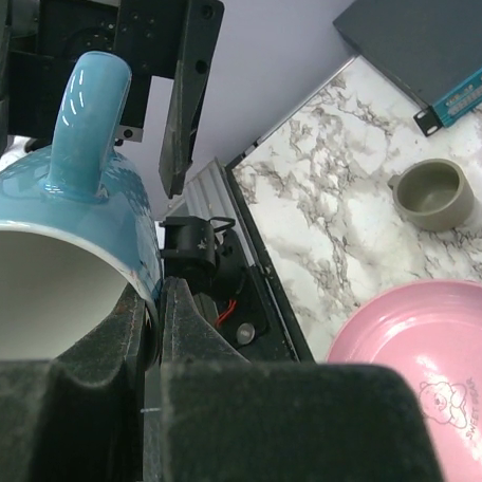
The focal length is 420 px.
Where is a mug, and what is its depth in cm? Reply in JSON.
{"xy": [433, 196], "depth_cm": 45.0}
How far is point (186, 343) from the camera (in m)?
0.087
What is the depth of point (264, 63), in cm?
70.3
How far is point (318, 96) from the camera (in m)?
0.679
